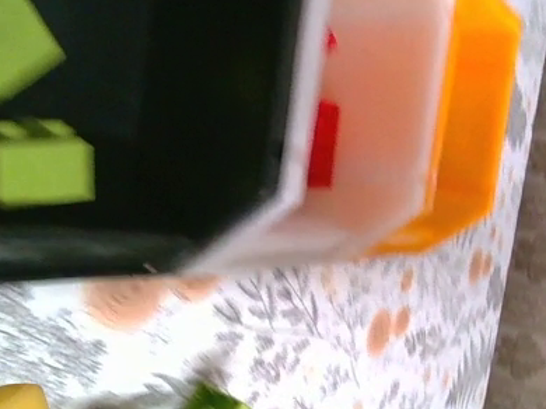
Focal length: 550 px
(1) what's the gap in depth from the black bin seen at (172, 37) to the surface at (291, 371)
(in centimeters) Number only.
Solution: 13.6
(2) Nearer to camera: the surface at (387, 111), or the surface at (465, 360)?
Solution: surface at (387, 111)
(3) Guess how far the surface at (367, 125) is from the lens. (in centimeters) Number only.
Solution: 30.2
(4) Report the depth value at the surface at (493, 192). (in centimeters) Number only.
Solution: 38.0
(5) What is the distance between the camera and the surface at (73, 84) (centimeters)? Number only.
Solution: 21.2
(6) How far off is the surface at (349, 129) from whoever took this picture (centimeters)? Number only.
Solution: 30.9
